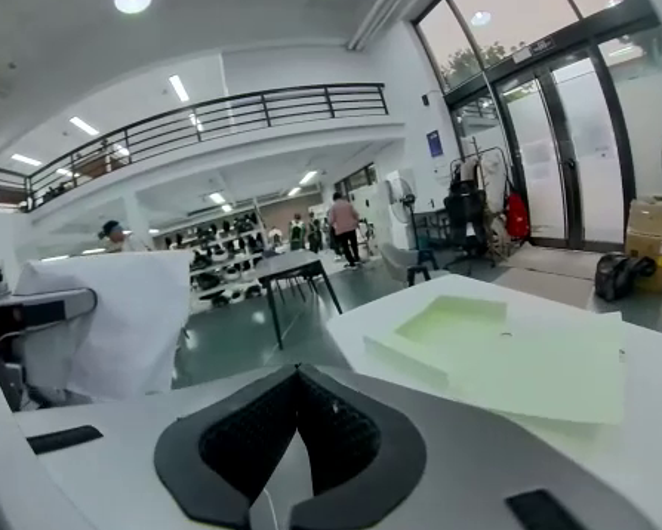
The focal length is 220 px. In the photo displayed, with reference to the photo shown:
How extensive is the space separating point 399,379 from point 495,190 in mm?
3321

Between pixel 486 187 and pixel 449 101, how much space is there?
1.75 meters

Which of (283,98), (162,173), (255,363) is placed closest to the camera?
(255,363)

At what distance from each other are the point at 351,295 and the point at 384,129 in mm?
3244

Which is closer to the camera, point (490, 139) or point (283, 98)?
point (490, 139)

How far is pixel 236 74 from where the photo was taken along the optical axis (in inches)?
123.28

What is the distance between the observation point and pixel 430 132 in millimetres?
3509

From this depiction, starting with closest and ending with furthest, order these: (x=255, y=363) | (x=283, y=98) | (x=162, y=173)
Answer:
(x=255, y=363), (x=162, y=173), (x=283, y=98)

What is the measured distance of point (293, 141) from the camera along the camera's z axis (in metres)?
3.44

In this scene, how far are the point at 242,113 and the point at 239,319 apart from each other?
3514 mm

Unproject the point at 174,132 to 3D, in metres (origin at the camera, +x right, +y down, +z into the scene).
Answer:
(-2.663, -2.318, 2.917)

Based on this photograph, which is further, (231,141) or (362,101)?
(362,101)

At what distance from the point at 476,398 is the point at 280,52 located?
545.5 cm

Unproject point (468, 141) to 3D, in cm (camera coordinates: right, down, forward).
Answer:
(235.4, -201.4, 319.6)

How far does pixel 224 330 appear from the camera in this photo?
261.8cm

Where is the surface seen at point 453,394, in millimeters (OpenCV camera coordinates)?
(237, 243, 372)

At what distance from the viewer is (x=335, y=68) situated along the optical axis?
144.73 inches

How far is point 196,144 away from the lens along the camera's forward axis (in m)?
2.85

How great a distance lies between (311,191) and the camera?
562.6 centimetres

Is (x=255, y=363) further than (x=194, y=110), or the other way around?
(x=194, y=110)

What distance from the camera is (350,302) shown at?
9.402 feet

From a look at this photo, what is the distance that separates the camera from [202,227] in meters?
3.55

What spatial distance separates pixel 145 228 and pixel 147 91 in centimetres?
400.6
